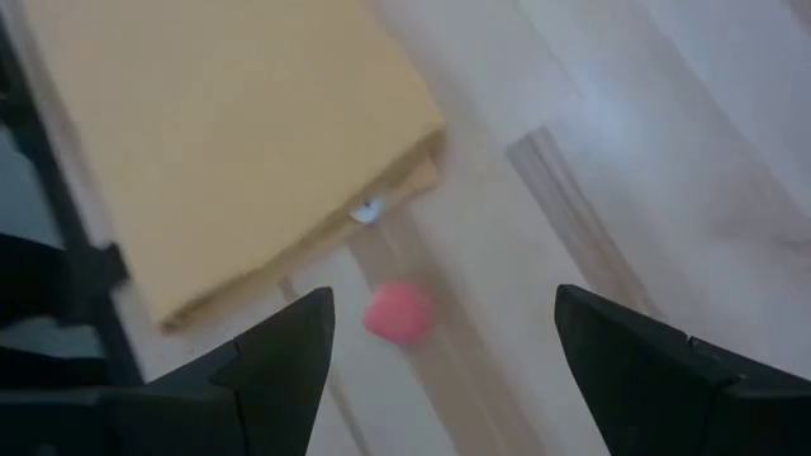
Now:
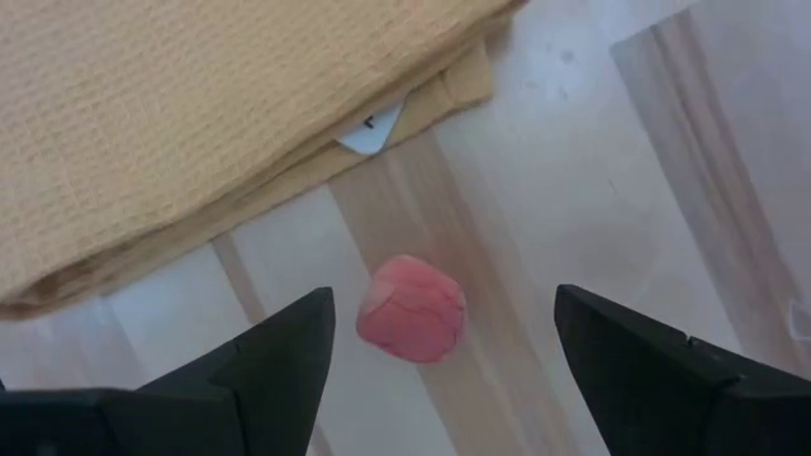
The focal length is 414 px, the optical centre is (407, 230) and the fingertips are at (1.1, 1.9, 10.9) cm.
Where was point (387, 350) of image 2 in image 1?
[381, 336]
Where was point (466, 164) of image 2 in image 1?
[427, 224]
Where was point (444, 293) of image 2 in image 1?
[419, 304]
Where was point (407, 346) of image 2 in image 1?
[392, 330]
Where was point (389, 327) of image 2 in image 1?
[380, 319]
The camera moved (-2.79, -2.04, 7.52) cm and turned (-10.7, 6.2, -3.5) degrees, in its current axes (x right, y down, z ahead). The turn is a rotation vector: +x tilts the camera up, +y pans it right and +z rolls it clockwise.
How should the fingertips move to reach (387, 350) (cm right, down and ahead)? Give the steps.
Match in image 1: (381, 336)
Lens distortion: small
Corrected for the turn = (381, 336) rotated by (10.7, -6.2, 3.5) degrees = (333, 254)
Disparity in y = 254 - 350 = -96 px
Pixels from centre = 254 - 230 = 24 px
Depth = (focal length × move down - pixels from centre × move ahead) / disparity = (414 × (-2.04) - 24 × 7.52) / (-96) = (-844.56 - 180.48) / (-96) = -1025.04 / (-96) = 10.7 cm
Right of the camera = (x - centre x) × depth / focal length = (387 - 407) × 10.7 / 414 = -0.5 cm
Down from the camera = (y - centre y) × depth / focal length = (350 - 230) × 10.7 / 414 = 3.1 cm
From the fingertips = (right, down, depth) - fingertips = (-0.5, 3.1, 10.7) - (1.1, 1.9, 10.9) = (-1.6, 1.2, -0.2) cm
If I closed now, would that point be between the fingertips? maybe
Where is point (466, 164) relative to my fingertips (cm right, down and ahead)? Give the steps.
Match in image 1: (427, 224)
Lens distortion: small
Corrected for the turn = (427, 224) rotated by (10.7, -6.2, 3.5) degrees = (385, 145)
Disparity in x = 385 - 466 = -81 px
Pixels from centre = 385 - 407 = -22 px
Depth = (focal length × move right - pixels from centre × move ahead) / disparity = (414 × (-2.79) - (-22) × 7.52) / (-81) = (-1155.06 - (-165.44)) / (-81) = -989.62 / (-81) = 12.2 cm
Right of the camera = (x - centre x) × depth / focal length = (466 - 407) × 12.2 / 414 = 1.7 cm
Down from the camera = (y - centre y) × depth / focal length = (164 - 230) × 12.2 / 414 = -1.9 cm
From the fingertips = (right, down, depth) - fingertips = (1.7, -1.9, 12.2) - (1.1, 1.9, 10.9) = (0.6, -3.8, 1.3) cm
If I closed now, would that point be between the fingertips? no
